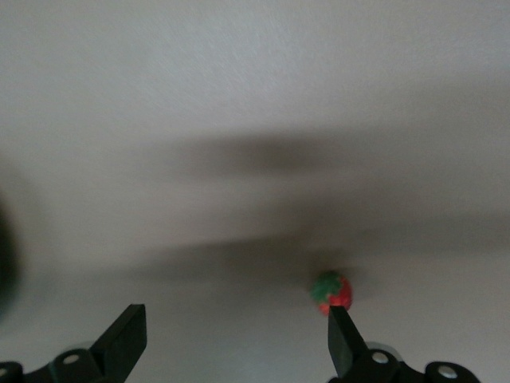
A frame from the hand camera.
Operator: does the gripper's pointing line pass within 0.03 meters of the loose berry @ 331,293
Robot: No.
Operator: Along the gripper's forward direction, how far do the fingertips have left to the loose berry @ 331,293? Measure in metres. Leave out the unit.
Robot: 0.066
